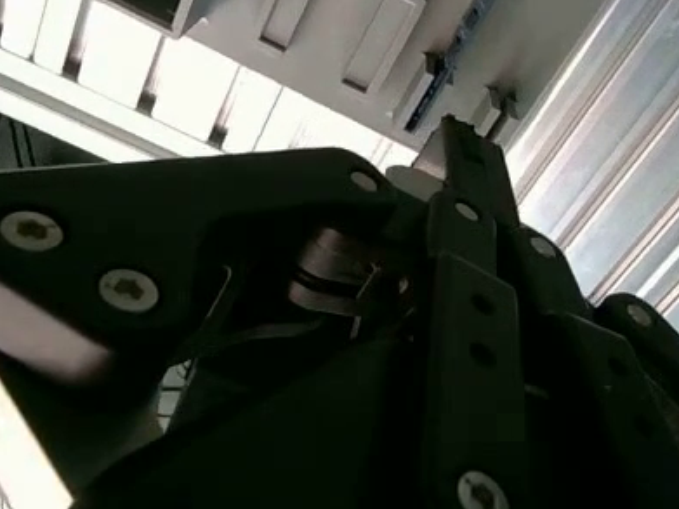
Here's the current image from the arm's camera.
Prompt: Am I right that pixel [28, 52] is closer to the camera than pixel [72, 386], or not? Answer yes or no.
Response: no

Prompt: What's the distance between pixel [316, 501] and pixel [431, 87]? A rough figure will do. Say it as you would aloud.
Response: twenty-seven centimetres

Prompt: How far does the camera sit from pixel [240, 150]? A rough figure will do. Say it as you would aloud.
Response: thirty-eight centimetres

